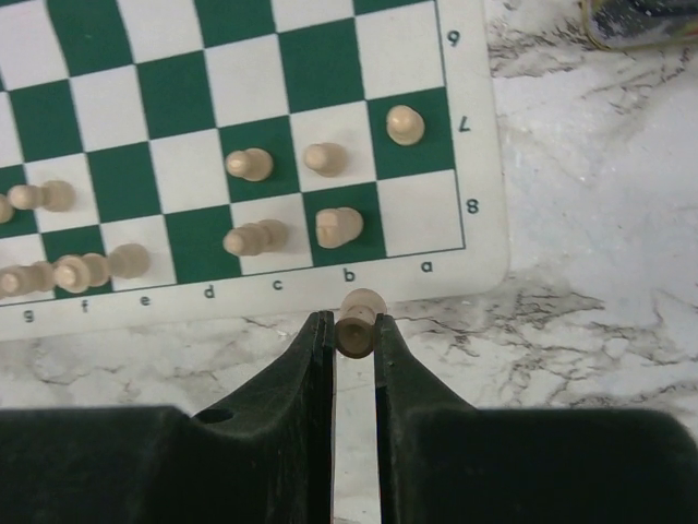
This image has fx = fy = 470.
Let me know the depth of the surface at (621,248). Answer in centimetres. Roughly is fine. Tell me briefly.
In camera coordinates, the surface at (621,248) has a depth of 21 cm.
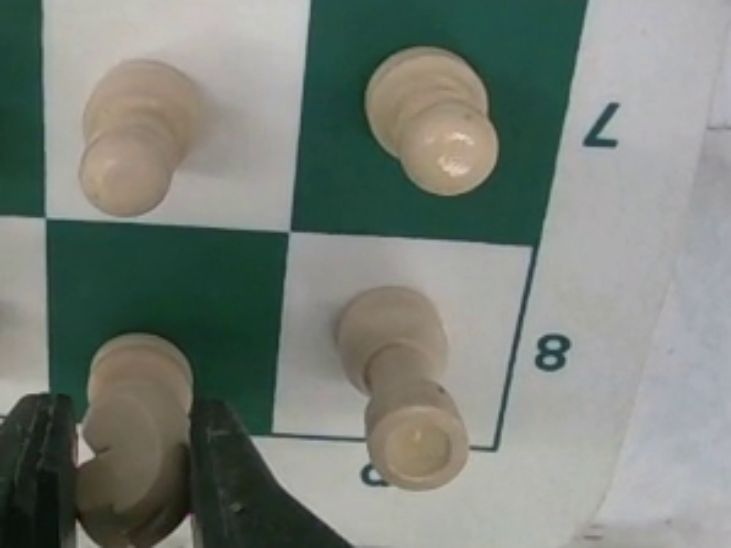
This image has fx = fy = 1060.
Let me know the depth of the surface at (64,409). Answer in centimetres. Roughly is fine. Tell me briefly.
In camera coordinates, the surface at (64,409) has a depth of 13 cm.
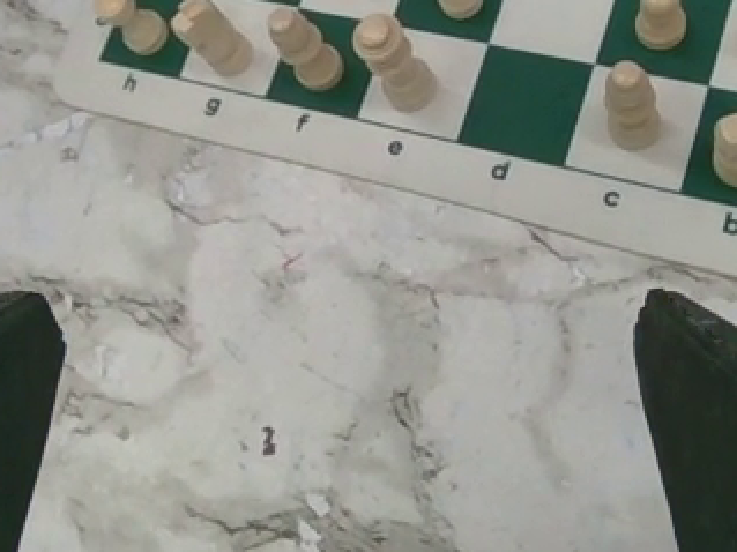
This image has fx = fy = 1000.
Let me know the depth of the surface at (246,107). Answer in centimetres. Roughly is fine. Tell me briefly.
In camera coordinates, the surface at (246,107) has a depth of 36 cm.
